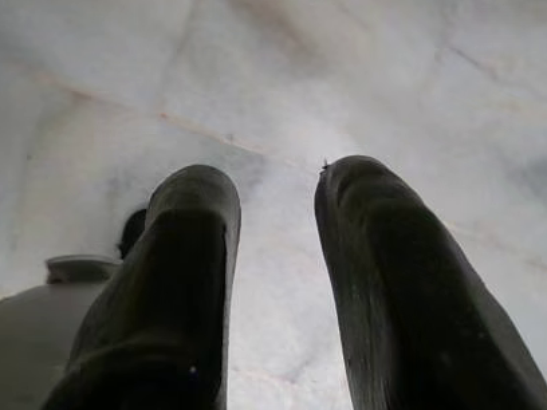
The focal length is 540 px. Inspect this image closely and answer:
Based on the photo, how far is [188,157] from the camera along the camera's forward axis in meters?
0.61

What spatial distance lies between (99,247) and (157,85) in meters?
0.19

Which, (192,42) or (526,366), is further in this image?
(192,42)

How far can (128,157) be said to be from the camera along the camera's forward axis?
0.60 metres

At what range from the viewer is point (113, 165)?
603mm

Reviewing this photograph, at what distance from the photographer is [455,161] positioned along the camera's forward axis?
64.9 cm

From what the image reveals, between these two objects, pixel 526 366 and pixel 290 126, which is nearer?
pixel 526 366

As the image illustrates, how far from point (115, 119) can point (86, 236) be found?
0.13m

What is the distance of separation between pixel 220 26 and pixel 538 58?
36.8cm

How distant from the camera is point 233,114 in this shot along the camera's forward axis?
0.61 meters

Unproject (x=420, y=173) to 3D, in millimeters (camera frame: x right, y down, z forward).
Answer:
(172, -36, 645)

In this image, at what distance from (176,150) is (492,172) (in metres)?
0.37

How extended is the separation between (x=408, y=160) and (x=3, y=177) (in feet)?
1.49

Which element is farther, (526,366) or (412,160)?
(412,160)

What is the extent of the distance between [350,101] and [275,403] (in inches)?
14.40

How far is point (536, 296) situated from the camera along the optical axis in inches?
26.50

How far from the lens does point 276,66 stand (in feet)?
2.02

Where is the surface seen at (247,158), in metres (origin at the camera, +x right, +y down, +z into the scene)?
(-0.030, -0.052, 0.623)

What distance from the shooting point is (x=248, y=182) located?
62.4 cm

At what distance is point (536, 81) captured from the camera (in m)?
0.65

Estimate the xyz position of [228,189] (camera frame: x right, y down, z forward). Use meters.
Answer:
(-0.008, -0.003, 0.092)
